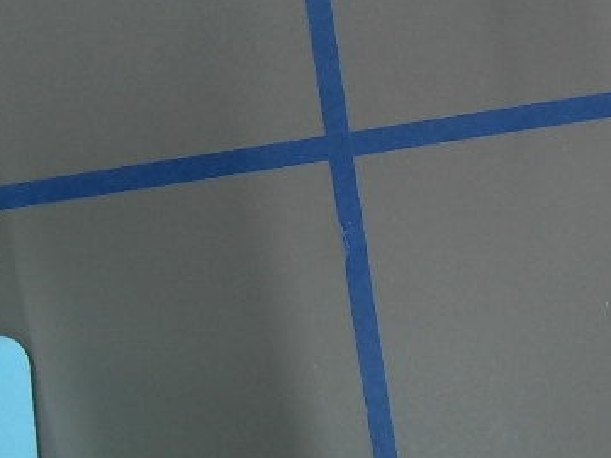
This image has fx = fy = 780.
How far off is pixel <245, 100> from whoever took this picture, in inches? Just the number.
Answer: 12.7
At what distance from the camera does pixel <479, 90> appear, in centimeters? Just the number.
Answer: 31.1
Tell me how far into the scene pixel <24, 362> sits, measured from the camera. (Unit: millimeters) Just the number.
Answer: 340
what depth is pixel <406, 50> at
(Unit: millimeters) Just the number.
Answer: 313
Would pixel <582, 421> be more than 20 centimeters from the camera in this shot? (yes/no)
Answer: Yes
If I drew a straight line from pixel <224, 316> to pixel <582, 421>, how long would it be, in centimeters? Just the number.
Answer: 15.6
